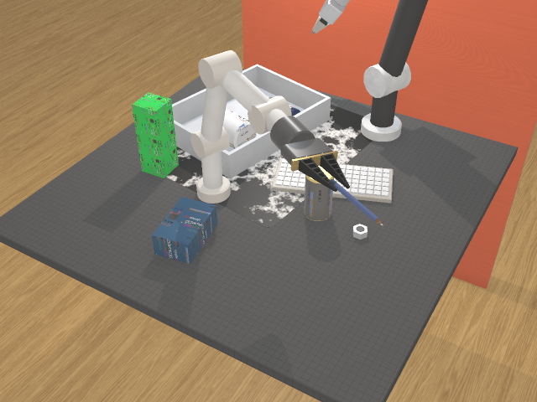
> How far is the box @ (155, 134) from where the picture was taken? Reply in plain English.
Looking through the camera, the box @ (155, 134) is about 1.6 m away.
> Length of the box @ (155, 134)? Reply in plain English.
Taking its longest dimension, the box @ (155, 134) measures about 0.2 m.
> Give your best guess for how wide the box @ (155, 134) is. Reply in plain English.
For the box @ (155, 134), the width is 0.1 m.
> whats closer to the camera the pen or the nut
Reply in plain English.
Of the pen and the nut, the one in front from the camera's view is the pen.
